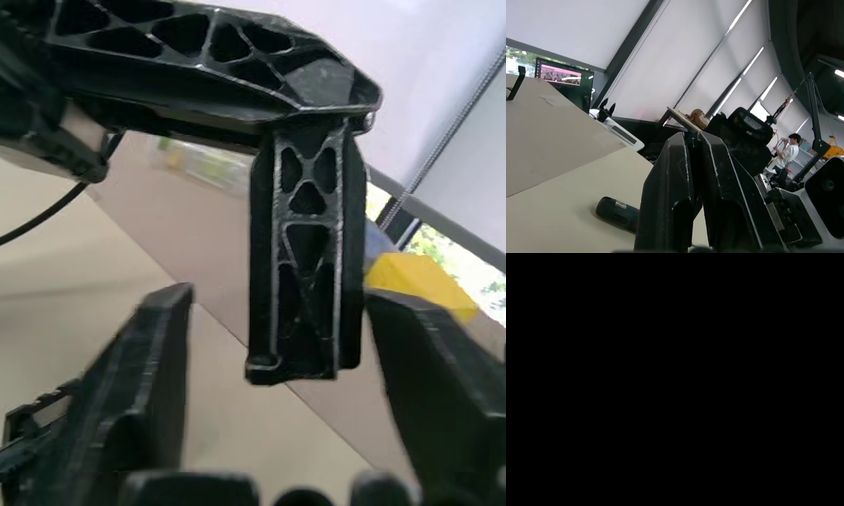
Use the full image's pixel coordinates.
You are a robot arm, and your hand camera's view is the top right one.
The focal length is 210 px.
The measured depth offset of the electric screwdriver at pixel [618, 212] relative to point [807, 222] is 20 cm.
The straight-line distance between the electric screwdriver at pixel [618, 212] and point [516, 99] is 38 cm.
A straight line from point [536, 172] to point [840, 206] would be 40 cm long.
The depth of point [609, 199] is 36 cm.
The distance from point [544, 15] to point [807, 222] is 100 cm.
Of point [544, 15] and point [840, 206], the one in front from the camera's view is point [840, 206].
